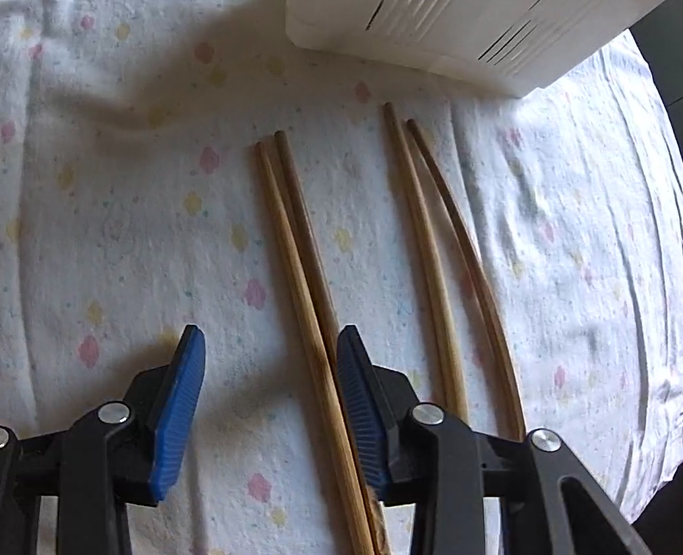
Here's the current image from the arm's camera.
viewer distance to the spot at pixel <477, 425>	6.2 inches
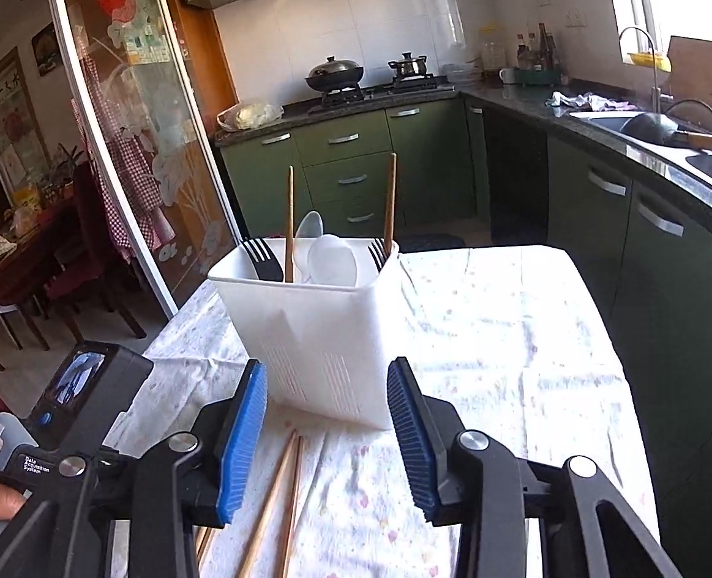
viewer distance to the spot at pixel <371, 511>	10.0 inches
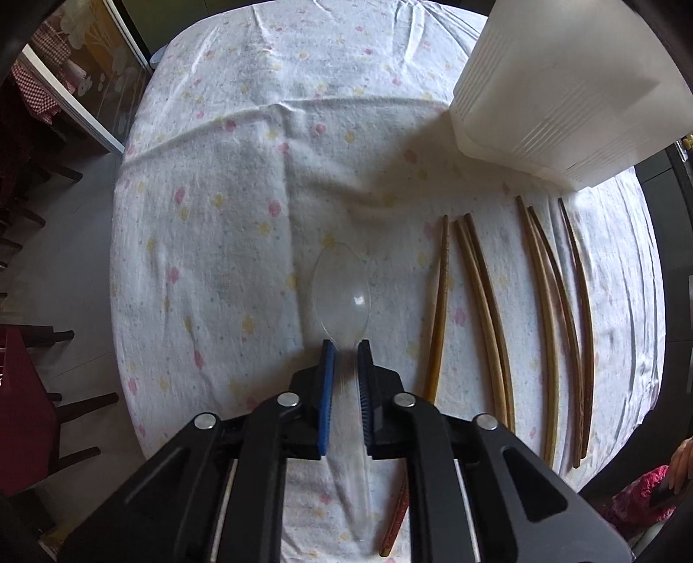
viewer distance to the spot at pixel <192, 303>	5.0 inches
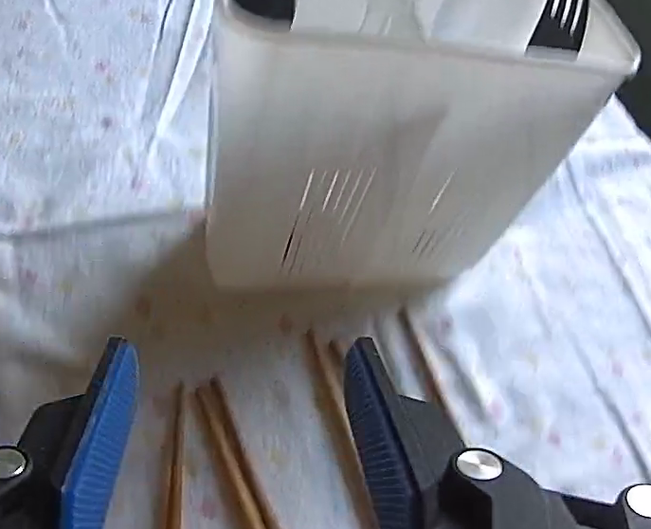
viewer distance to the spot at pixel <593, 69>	6.5 inches
